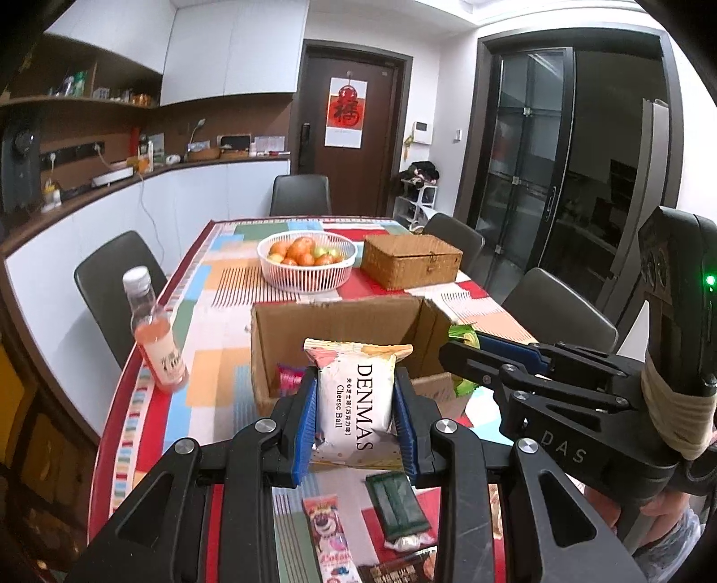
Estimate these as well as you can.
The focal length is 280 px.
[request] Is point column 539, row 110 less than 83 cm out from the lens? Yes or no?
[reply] No
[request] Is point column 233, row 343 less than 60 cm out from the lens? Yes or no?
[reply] Yes
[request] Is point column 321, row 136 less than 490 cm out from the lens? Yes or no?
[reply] Yes
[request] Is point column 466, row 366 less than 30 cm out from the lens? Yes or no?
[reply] Yes
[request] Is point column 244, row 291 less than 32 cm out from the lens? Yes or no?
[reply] No
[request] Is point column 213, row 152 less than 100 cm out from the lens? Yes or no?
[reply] No
